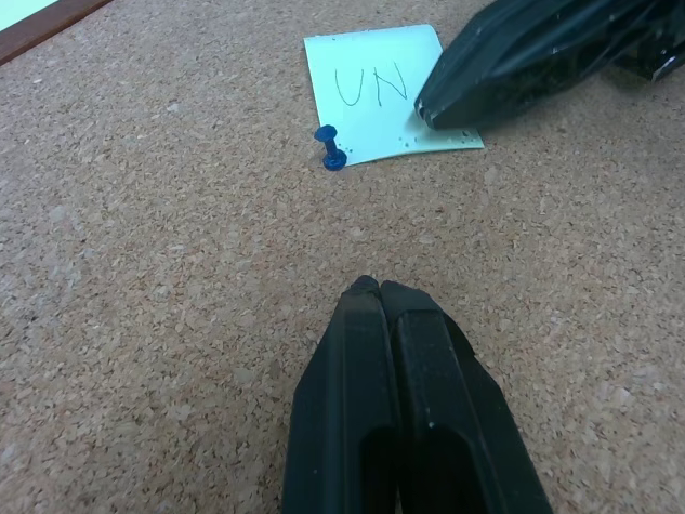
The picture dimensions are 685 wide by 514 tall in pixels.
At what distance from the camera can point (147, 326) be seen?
0.103 m

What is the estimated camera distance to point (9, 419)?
0.091 meters

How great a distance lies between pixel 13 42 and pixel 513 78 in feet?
0.639

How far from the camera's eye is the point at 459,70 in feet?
0.403

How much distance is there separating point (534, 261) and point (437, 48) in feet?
0.338

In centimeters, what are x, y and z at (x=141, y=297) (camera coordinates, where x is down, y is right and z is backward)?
(1.0, -5.1, -10.8)

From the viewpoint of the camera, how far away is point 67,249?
11.6 cm

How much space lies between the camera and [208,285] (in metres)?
0.110

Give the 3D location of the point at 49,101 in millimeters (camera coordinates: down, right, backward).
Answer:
(-57, -106, -153)

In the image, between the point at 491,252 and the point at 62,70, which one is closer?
the point at 491,252

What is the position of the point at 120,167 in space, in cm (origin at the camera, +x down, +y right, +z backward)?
(-2.8, -7.0, -13.4)

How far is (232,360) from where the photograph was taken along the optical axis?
0.323ft

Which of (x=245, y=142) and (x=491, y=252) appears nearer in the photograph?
(x=491, y=252)

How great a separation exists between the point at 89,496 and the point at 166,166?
9.2 cm

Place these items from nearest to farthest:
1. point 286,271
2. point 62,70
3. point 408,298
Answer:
point 408,298 < point 286,271 < point 62,70

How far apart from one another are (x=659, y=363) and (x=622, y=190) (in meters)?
0.054

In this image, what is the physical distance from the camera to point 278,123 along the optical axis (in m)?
0.145

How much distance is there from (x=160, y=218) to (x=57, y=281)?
0.031m

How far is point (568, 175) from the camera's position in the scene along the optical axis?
13.0cm

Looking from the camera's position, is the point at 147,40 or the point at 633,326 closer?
the point at 633,326

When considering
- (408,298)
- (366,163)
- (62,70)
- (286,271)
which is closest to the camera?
(408,298)

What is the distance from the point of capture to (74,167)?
134 mm

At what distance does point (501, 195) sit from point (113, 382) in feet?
0.373
